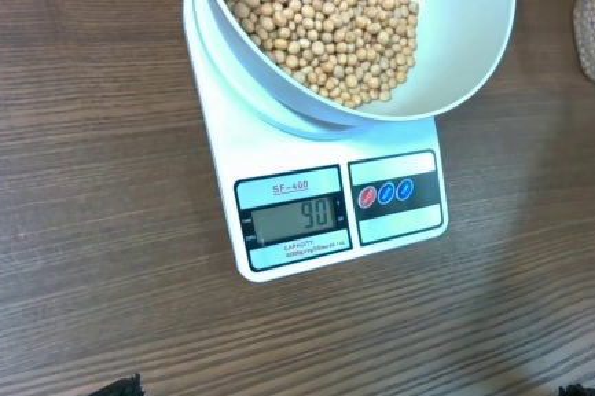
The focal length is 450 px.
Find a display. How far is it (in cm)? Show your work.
Pixel: (300, 219)
Edge pixels: (254, 229), (333, 210)
Span in pixels = √((333 − 254)² + (229 − 210)²) = 81 px
Actual span ≈ 5.0 cm
Distance = focal length × actual span / span in pixels = 450 × 5.0 / 81 = 27.8 cm
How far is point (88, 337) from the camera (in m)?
0.244
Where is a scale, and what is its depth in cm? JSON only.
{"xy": [333, 187], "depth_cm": 28.2}
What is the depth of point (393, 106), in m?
0.262
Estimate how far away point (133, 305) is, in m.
0.253
